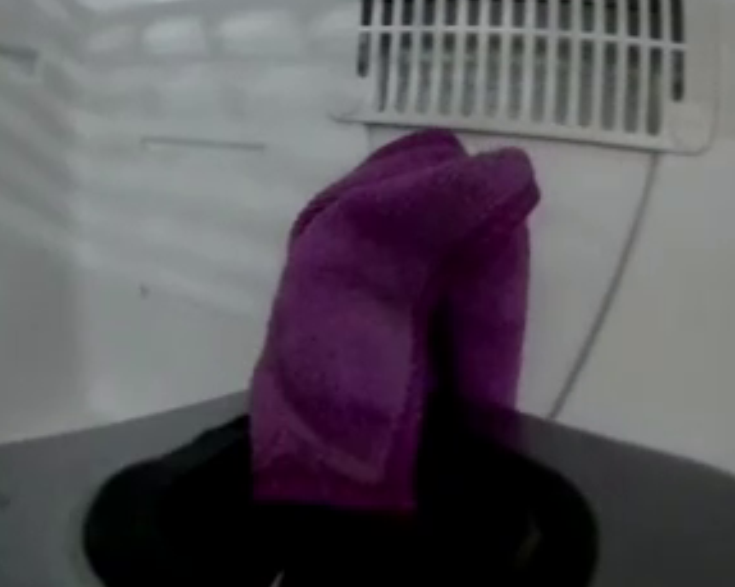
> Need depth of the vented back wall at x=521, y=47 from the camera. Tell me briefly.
I'd estimate 8.1 cm.
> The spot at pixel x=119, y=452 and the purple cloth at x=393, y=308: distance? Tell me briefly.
The distance is about 6.6 cm.
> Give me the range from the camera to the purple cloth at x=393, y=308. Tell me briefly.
Roughly 9.0 cm.
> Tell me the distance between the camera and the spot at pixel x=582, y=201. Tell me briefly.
It's about 8.9 cm away.
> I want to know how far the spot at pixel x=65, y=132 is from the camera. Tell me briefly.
12.6 cm from the camera.
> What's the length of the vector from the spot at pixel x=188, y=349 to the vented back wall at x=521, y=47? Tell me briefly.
I get 14.7 cm.
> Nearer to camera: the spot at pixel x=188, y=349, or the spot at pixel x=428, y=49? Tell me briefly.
the spot at pixel x=428, y=49
